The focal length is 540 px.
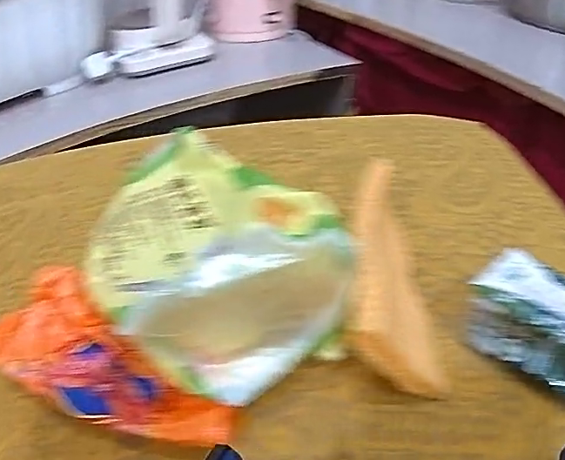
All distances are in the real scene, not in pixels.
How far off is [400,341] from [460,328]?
7.2 centimetres

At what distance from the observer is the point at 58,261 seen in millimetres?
357

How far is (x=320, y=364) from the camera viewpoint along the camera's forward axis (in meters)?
0.272

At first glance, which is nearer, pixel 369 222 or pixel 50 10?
pixel 369 222

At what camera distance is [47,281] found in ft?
0.935

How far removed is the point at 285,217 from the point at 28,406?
174mm

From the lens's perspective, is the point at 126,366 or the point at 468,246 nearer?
the point at 126,366

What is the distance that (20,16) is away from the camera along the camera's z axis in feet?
1.936

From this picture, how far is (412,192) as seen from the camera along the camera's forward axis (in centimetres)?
40.5

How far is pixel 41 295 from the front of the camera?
0.282 metres

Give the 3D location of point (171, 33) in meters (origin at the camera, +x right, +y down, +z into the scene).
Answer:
(-0.168, -0.280, 0.723)

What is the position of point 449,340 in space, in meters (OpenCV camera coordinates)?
(0.092, 0.061, 0.282)

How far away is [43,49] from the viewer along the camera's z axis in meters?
0.640

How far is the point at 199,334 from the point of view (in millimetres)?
223

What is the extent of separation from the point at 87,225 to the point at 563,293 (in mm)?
329

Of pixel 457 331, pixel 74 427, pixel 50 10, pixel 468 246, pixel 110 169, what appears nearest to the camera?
pixel 74 427

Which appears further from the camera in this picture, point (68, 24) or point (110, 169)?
point (68, 24)

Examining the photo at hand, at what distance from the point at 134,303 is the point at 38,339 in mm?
91

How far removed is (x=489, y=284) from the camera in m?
0.254

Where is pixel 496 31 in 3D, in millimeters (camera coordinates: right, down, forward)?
(301, -305, 717)

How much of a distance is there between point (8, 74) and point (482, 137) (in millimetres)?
594

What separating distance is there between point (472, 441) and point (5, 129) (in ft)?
2.102

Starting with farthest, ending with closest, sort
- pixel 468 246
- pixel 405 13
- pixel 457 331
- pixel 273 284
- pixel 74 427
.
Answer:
1. pixel 405 13
2. pixel 468 246
3. pixel 457 331
4. pixel 74 427
5. pixel 273 284
